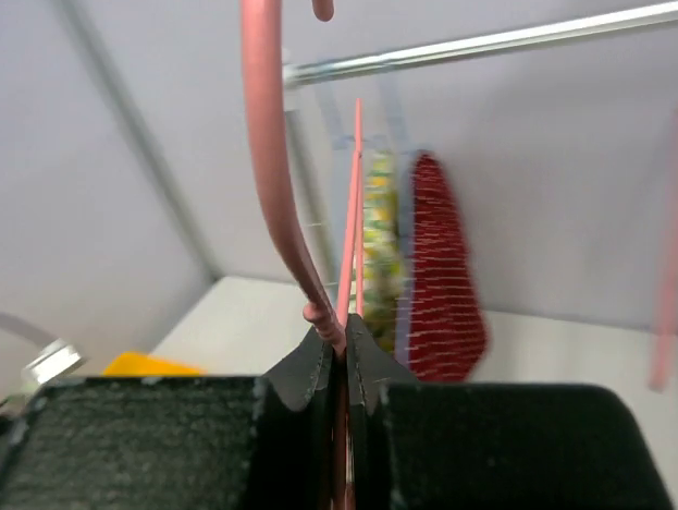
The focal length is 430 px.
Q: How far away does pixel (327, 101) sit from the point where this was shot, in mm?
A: 692 millimeters
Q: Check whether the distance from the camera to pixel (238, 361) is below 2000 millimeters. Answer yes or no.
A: Yes
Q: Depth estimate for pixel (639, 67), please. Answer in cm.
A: 49.1 centimeters
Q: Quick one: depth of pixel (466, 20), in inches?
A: 21.8 inches
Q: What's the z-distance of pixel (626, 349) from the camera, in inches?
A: 26.3 inches
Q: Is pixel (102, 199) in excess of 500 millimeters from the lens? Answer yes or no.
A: Yes
